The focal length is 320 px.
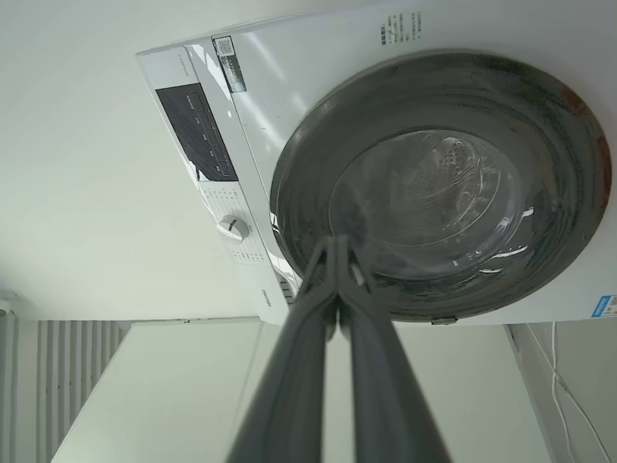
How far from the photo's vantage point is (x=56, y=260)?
165.1cm

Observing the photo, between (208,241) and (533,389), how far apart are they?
147.7 cm

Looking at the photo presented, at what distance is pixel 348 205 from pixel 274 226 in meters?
0.124

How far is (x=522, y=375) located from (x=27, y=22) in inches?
83.81

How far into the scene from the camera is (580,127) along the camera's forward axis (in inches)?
13.44

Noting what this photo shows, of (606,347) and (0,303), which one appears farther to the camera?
(0,303)

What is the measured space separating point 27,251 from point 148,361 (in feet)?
2.699

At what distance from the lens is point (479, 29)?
33.7 cm

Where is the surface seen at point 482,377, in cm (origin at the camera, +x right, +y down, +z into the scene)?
(71.1, 60.0, 123.5)

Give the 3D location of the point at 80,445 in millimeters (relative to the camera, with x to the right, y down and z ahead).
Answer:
(-927, 867, 1303)

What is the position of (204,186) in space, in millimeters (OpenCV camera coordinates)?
(-178, -78, 555)

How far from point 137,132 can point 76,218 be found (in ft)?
1.939

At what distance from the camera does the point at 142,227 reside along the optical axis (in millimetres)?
1426

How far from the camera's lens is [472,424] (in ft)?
3.681

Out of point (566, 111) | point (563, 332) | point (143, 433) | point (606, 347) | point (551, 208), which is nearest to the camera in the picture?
point (566, 111)

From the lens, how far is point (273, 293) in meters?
0.687

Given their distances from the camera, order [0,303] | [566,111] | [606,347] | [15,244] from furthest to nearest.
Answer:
[0,303] → [15,244] → [606,347] → [566,111]

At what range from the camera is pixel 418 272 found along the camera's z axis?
0.612 m

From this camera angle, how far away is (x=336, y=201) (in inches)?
19.96

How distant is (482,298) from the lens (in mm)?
557

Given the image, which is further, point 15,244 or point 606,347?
point 15,244

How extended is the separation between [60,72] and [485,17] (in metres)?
1.272

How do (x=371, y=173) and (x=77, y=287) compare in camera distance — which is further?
(x=77, y=287)
